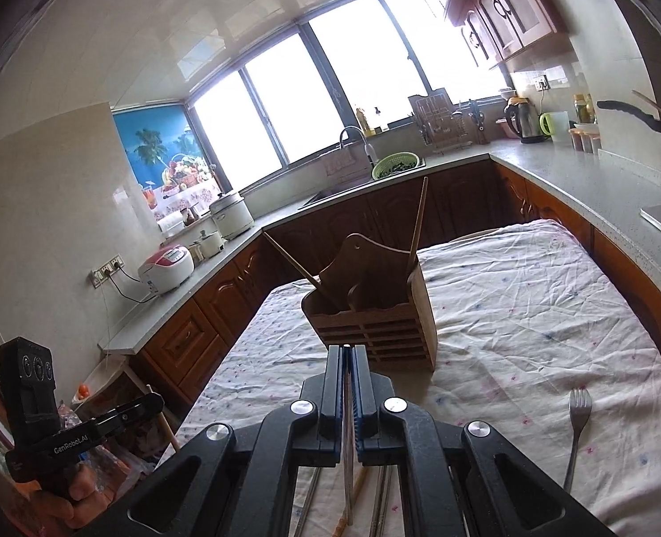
[request] Out of the spot at pixel (225,334) and the spot at pixel (376,139), which one is the farther away?
[reply] Probably the spot at pixel (376,139).
[request] what is distance of the spot at pixel (471,397) to the camera
[reply] Around 0.26m.
[request] distance from camera to the spot at pixel (496,84)?
[reply] Roughly 1.39m.
[request] Tell me if the spot at pixel (121,324) is farther away than the spot at pixel (309,167). Write 1 for yes and 0 for no.
[reply] 0
[request] How long would a straight line from the spot at pixel (331,96) to the spot at pixel (225,334) be?
[reply] Looks like 1.86m.
[request] Depth estimate for the spot at pixel (331,96), please.
[reply] The depth is 1.86m.
